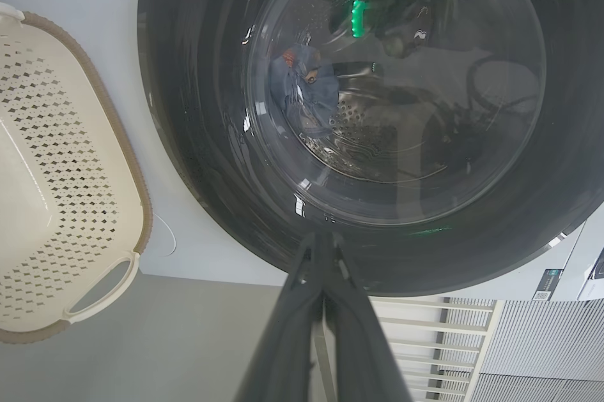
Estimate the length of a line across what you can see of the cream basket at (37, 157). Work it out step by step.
Real size ≈ 30.9 cm
Endpoints: (37, 16), (37, 340)
Apparent size = 340 − 16 = 324 px
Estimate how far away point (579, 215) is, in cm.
29.5
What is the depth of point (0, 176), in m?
0.36
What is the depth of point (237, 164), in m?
0.35
